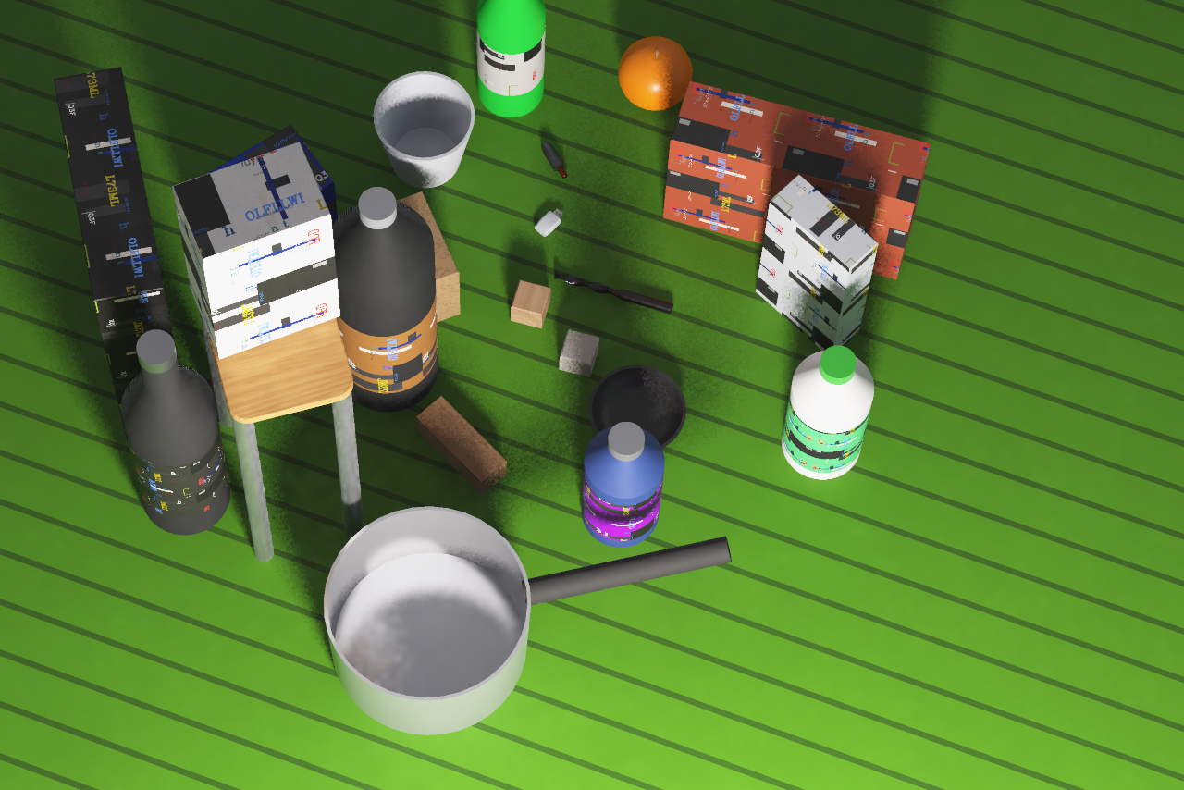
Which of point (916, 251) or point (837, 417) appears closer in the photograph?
point (837, 417)

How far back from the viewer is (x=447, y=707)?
2.91m

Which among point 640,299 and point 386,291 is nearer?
point 386,291

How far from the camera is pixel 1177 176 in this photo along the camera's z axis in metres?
3.20

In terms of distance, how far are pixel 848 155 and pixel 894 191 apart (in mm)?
51

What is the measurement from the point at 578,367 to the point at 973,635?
0.41 meters

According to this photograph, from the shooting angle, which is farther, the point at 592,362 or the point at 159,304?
the point at 592,362

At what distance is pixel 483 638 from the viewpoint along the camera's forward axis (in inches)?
118.22

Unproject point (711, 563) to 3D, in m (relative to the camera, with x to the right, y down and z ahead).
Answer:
(0.098, 0.138, 2.917)

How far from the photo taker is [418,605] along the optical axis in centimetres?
301.4

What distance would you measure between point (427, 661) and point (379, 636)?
0.05 meters

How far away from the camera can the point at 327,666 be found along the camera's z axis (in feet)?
9.82

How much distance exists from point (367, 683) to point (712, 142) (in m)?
0.55

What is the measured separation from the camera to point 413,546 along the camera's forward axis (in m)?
3.02

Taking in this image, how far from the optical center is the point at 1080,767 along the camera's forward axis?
9.757 ft

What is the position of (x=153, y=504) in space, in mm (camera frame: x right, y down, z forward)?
(-369, 92, 2995)

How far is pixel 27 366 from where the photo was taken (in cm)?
309.9
